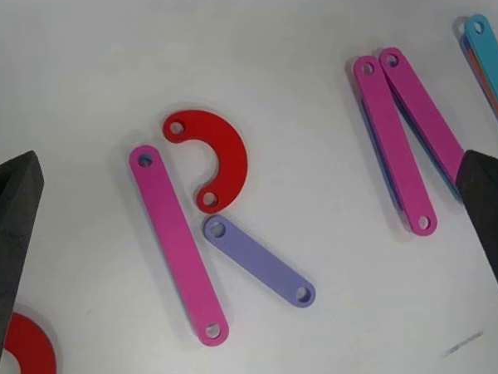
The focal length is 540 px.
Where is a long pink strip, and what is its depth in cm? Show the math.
Pixel: (381, 110)
Edges: (361, 58), (425, 235)
Size in pixels = √((425 - 361)² + (235 - 58)²) = 188 px
Actual size ≈ 12.9 cm
Distance = focal length · actual size / size in pixels = 540 · 12.9 / 188 = 37.1 cm
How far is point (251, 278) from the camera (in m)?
0.351
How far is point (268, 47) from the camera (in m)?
0.366
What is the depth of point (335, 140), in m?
0.370
